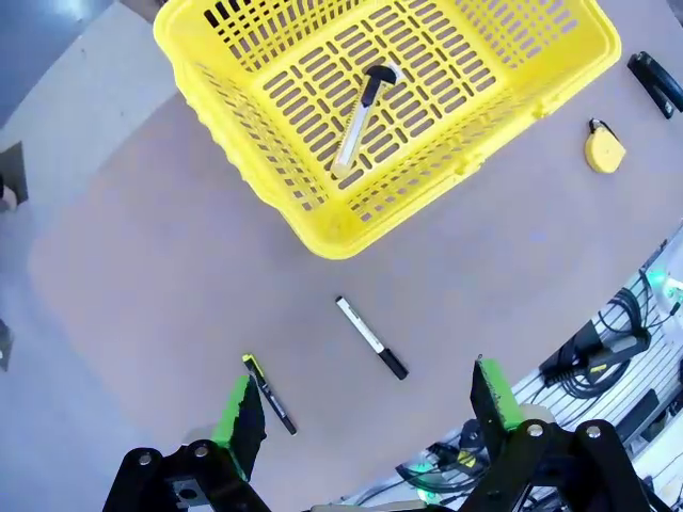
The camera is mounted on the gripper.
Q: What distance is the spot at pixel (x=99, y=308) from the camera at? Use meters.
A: 0.475 meters
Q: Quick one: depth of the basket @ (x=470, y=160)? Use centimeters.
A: 26.0 centimeters
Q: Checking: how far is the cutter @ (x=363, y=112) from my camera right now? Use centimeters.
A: 42.4 centimeters
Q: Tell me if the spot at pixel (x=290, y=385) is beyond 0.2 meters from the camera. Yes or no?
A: yes
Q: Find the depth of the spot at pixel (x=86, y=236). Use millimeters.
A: 460 millimeters
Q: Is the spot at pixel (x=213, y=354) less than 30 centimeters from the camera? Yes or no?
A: no
